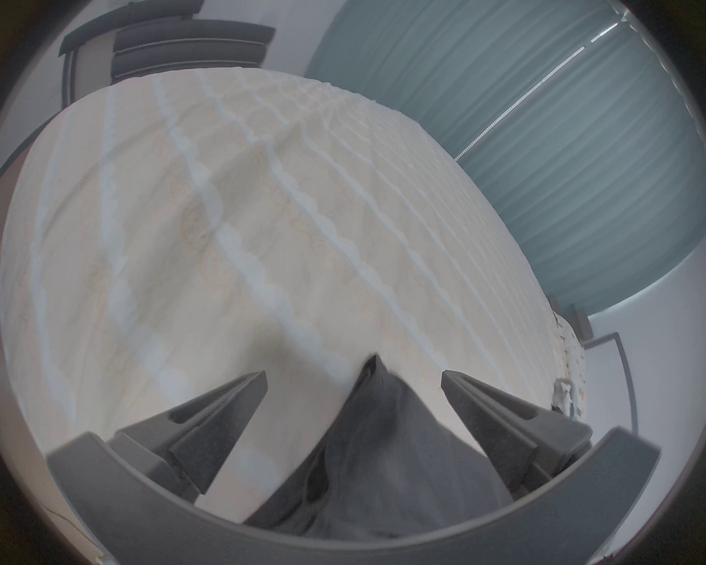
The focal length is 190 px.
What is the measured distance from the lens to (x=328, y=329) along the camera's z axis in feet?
0.423

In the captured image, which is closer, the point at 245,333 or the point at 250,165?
the point at 245,333

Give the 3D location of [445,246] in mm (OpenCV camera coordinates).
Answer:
(145, -56, 276)

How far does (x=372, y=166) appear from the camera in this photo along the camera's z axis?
0.264 metres

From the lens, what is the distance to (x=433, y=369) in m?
0.163

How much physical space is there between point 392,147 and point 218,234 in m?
0.411

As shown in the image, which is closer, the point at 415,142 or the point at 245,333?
the point at 245,333

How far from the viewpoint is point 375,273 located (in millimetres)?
172

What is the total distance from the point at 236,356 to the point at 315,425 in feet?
0.204

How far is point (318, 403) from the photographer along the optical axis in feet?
0.345

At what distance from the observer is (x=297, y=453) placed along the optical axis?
0.086 m

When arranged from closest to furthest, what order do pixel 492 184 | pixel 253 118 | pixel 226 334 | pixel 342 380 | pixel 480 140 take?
pixel 226 334
pixel 342 380
pixel 253 118
pixel 480 140
pixel 492 184

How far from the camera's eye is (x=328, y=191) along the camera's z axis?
0.187 m

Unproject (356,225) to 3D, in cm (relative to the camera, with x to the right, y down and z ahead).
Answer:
(0.4, -5.7, 18.7)

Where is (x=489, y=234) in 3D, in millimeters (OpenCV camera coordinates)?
(414, -146, 492)

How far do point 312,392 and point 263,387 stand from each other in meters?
0.031

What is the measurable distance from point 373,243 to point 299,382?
140mm

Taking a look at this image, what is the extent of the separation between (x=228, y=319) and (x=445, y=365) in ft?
0.634

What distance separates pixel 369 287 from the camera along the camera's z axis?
16.3 centimetres

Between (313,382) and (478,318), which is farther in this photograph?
(478,318)

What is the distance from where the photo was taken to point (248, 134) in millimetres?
166

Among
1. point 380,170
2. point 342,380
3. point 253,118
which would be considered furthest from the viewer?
point 380,170
